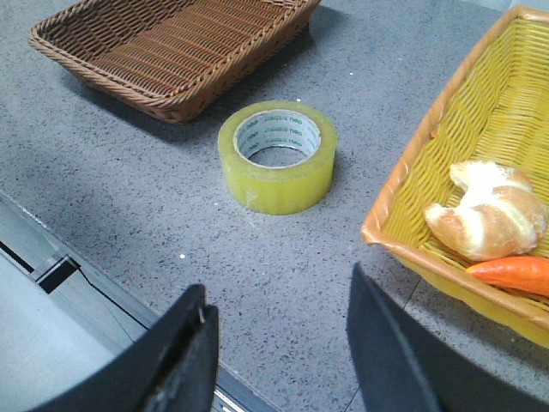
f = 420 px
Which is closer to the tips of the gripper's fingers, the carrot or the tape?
The carrot.
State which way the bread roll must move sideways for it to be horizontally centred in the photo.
Left.
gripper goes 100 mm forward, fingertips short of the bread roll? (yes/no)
Yes.
